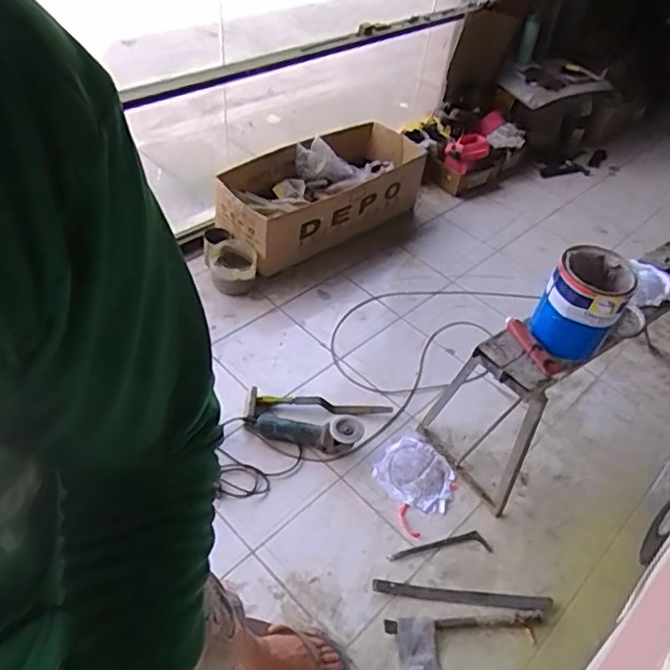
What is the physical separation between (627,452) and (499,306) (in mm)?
730

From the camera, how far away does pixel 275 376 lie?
76.50 inches

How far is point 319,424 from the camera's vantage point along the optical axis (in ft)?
5.577

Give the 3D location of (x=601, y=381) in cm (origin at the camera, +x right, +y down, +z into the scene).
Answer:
(93.0, 16.3, 203.5)

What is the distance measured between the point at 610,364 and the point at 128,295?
2.135 metres

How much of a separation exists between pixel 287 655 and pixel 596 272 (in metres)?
1.087

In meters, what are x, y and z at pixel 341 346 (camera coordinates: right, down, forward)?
(0.024, 0.040, 2.031)

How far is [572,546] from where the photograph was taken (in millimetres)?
1540

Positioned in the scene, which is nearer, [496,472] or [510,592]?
[510,592]

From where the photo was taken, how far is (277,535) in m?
1.485

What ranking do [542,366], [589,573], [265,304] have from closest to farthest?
1. [542,366]
2. [589,573]
3. [265,304]

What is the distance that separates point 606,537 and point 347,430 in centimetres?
75.5

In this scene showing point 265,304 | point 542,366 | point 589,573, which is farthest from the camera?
point 265,304

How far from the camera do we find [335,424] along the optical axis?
1.646 m

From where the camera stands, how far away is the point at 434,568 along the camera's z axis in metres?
1.467

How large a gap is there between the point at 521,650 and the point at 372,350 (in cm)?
100.6

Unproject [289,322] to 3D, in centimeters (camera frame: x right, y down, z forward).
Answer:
(-16.7, -4.7, 212.1)

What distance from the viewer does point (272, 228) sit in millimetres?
2233

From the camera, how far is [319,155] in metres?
2.524

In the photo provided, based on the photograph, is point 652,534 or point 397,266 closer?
point 652,534

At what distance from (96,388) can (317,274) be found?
2.028m

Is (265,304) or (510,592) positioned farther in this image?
(265,304)

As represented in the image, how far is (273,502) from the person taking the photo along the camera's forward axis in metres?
1.555
